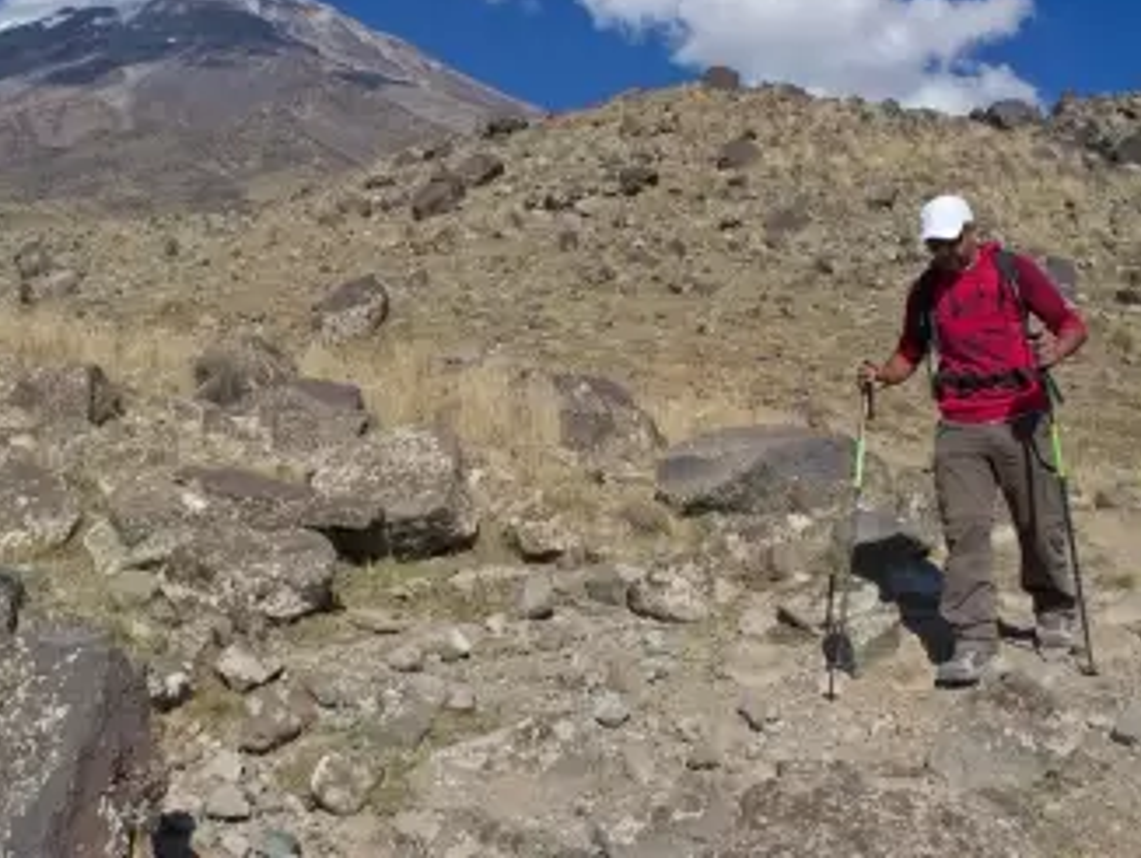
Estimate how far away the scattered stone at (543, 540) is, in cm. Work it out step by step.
Opposite edges: (509, 541), (579, 539)
Physical span ≈ 38.7 cm
Span in the image = sqrt((579 - 509)^2 + (541 - 539)^2) = 70 px
Focal length ≈ 1470 px
Distance from the camera = focal length * physical span / span in the image = 1470 * 38.7 / 70 = 812.7 cm
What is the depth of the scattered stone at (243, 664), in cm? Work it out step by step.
Opposite edges: (213, 666), (282, 667)
Physical span ≈ 29.9 cm
Span in the image = sqrt((282 - 213)^2 + (667 - 666)^2) = 69 px
Distance from the camera = focal length * physical span / span in the image = 1470 * 29.9 / 69 = 637.0 cm
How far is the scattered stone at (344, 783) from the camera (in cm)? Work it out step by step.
Opposite edges: (307, 782), (378, 782)
Physical span ≈ 26.9 cm
Span in the image = 378 - 307 = 71 px
Distance from the camera = focal length * physical span / span in the image = 1470 * 26.9 / 71 = 556.9 cm
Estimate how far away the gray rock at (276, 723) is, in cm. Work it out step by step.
Opposite edges: (241, 719), (314, 718)
Physical span ≈ 29.5 cm
Span in the image = sqrt((314 - 241)^2 + (719 - 718)^2) = 73 px
Distance from the camera = focal length * physical span / span in the image = 1470 * 29.5 / 73 = 594.0 cm
